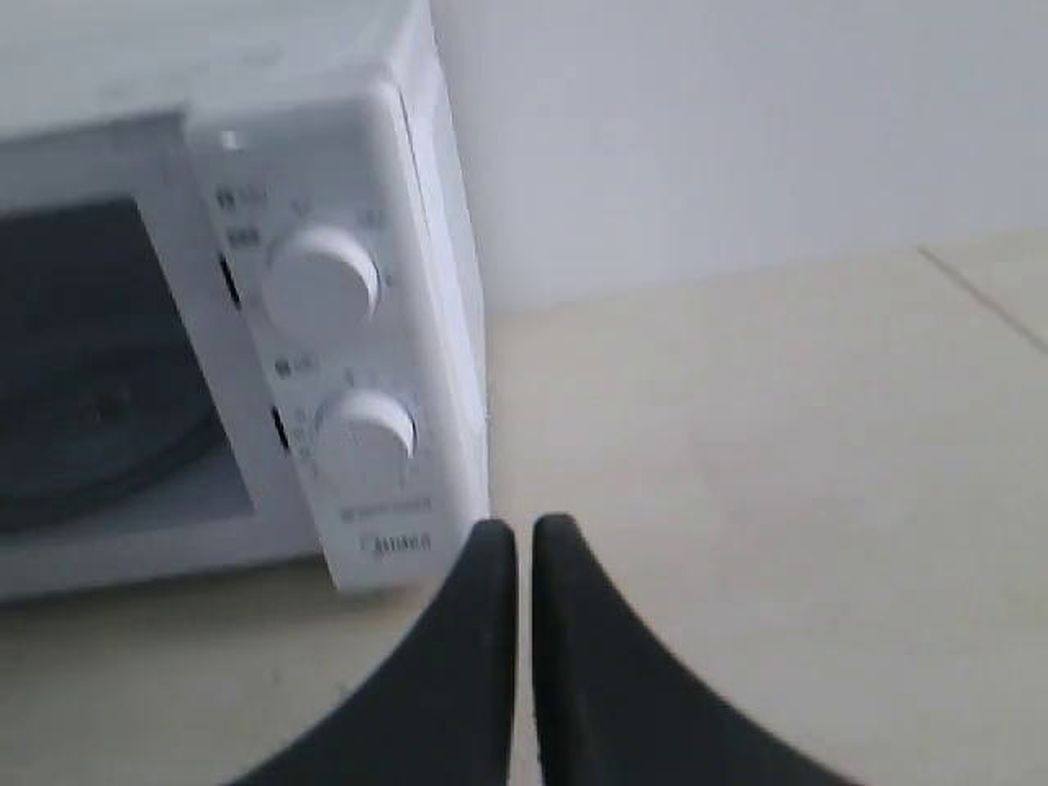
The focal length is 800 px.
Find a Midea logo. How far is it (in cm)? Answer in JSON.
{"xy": [377, 547], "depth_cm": 40.8}
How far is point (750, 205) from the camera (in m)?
0.667
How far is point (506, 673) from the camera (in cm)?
8.4
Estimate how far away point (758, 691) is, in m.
0.361
